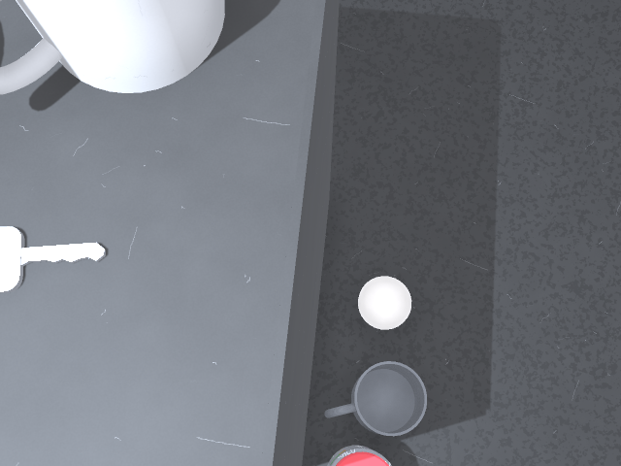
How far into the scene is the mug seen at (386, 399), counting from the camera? 841 mm
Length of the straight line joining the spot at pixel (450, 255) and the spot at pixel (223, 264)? 679 mm
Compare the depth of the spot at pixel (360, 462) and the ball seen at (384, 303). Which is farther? the ball seen at (384, 303)
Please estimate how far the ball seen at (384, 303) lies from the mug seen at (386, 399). 130 mm
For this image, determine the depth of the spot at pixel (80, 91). 277 mm
